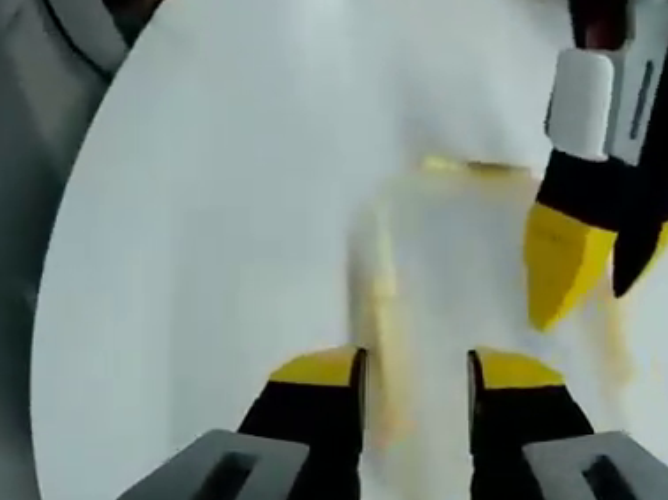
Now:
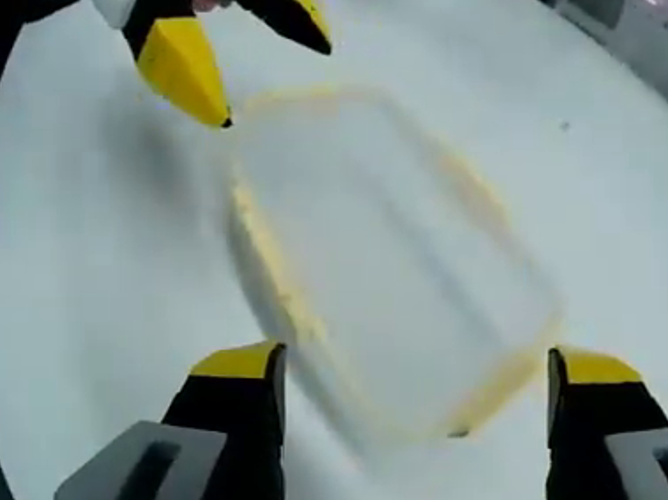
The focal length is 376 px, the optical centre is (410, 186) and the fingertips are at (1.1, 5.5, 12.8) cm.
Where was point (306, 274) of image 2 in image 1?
[420, 347]
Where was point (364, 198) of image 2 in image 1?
[502, 287]
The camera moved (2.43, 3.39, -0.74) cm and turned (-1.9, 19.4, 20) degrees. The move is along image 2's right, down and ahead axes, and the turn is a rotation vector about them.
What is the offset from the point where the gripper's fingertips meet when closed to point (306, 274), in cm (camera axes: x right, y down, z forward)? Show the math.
In image 1: (420, 347)
Lens distortion: small
Corrected for the turn = (420, 347) rotated by (1.9, -19.4, -20) degrees = (347, 345)
Shift in y = 345 − 274 = 71 px
Pixels from centre = 345 − 186 = 159 px
Depth = (focal length × move down − pixels from centre × move ahead) / shift = (376 × 3.39 − 159 × (-0.74)) / 71 = (1274.64 − (-117.66)) / 71 = 1392.3 / 71 = 19.6 cm
Right of the camera ≈ -5.7 cm
Down from the camera ≈ 4.8 cm
Offset = (right, down, depth) − fingertips = (-5.7, 4.8, 19.6) − (1.1, 5.5, 12.8) = (-6.8, -0.7, 6.8) cm
Would closing now pinch that exact spot? no
